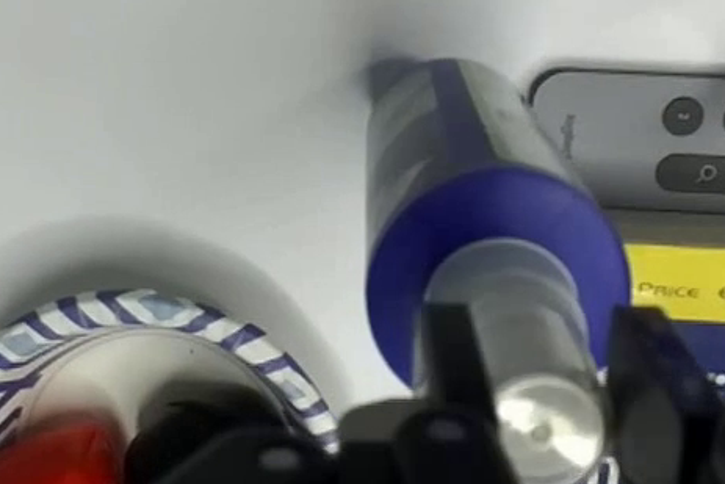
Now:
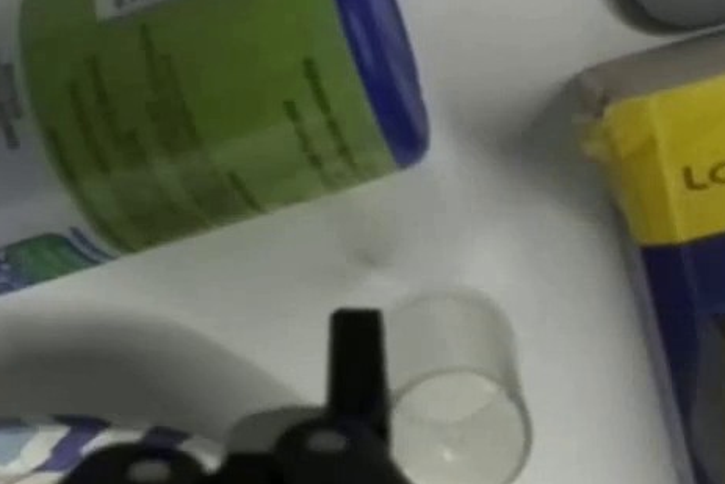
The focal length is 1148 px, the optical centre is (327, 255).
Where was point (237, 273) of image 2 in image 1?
[302, 248]
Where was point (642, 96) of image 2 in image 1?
hidden
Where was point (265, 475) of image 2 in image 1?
on the gripper
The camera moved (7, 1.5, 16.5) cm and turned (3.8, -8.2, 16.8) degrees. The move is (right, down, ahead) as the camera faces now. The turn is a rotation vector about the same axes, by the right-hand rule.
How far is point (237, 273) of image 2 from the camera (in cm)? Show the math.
Same point in image 1: (302, 248)
Lens distortion: small
With the camera's turn undone = (302, 248) rotated by (-3.8, 8.2, -16.8) degrees = (475, 307)
Disparity in x = 475 - 237 = 238 px
Pixels from centre = 475 - 327 = 148 px
Depth = (focal length * move right - pixels from centre * move ahead) / disparity = (1148 * 7 - 148 * 16.5) / 238 = (8036 - 2442) / 238 = 5594 / 238 = 23.5 cm
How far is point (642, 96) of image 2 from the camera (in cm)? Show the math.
Same point in image 1: hidden, so can't triangulate
Estimated depth ~ 17.4 cm
